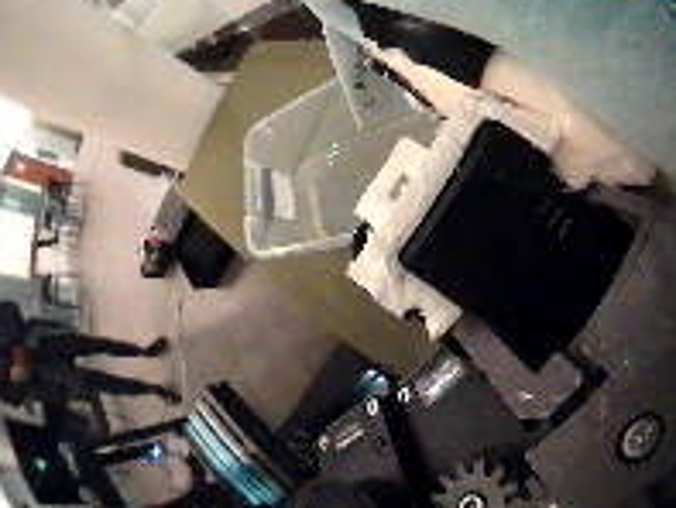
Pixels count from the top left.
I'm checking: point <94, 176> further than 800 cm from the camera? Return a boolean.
false
